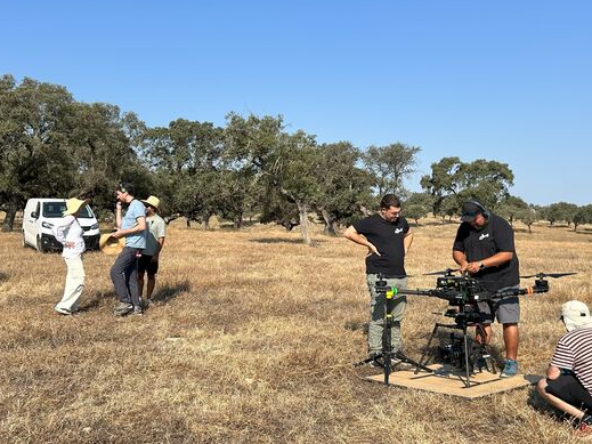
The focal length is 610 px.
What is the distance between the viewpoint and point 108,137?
40.4 metres

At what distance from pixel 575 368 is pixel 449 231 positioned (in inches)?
2309

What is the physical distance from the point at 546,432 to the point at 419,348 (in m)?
3.31

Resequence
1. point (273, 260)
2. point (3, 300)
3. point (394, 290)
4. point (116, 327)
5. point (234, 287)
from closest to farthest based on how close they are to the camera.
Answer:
1. point (394, 290)
2. point (116, 327)
3. point (3, 300)
4. point (234, 287)
5. point (273, 260)

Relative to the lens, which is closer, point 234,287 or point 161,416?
point 161,416

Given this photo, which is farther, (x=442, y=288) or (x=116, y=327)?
(x=116, y=327)

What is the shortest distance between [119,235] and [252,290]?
3.65m

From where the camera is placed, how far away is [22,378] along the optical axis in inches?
239

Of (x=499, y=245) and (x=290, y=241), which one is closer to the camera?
(x=499, y=245)

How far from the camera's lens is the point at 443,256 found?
80.6ft

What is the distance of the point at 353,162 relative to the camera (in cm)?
5794

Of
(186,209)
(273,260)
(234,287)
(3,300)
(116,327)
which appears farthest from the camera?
(186,209)

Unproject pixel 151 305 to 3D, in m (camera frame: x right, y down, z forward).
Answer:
(-2.49, 1.42, 10.50)

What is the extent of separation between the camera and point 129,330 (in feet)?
27.6

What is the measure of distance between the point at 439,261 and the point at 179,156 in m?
40.4

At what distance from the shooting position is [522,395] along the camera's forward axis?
5876 mm

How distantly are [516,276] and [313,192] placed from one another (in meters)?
23.9

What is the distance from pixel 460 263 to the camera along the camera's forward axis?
6.93 m

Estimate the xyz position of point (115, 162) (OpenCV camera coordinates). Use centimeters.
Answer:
(-1244, -409, 4182)

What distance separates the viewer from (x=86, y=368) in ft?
21.1

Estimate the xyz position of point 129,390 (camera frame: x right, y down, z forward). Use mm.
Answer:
(-1540, 1558, 5689)

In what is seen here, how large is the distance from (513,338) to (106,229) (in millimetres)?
32716

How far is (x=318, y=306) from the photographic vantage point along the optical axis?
1094 cm
